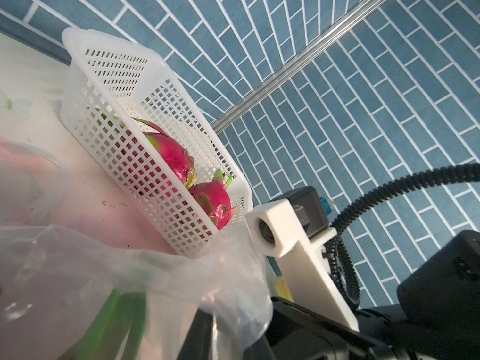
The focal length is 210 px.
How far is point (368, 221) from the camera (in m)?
0.607
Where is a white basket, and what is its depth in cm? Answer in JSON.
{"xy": [122, 84], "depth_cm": 38.7}
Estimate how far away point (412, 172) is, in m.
0.568
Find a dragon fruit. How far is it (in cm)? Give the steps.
Pixel: (177, 158)
Edges: (149, 121), (195, 180)
Size in pixels = √((195 − 149)² + (180 − 121)²) = 75 px
Physical size ≈ 11.3 cm
Distance from the camera = focal length × physical size ÷ size in pixels = 210 × 11.3 ÷ 75 = 31.6 cm
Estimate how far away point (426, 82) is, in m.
0.560
